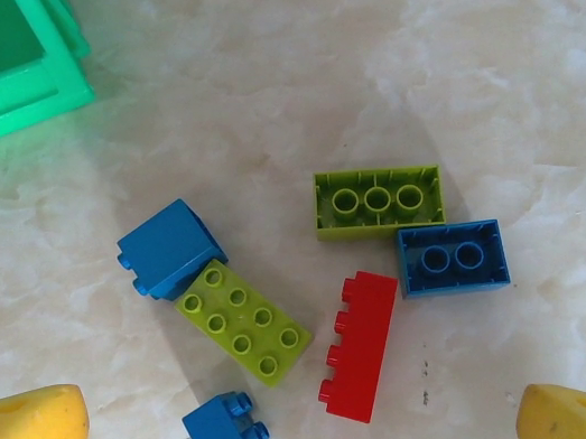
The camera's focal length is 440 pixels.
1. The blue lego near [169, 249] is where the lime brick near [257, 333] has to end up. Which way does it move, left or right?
left
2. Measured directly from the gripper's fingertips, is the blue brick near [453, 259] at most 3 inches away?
nope
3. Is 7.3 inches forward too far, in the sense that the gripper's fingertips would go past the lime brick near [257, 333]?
yep
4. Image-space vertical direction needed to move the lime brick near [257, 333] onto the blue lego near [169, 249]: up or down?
up
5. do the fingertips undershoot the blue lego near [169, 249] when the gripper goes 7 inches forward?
nope
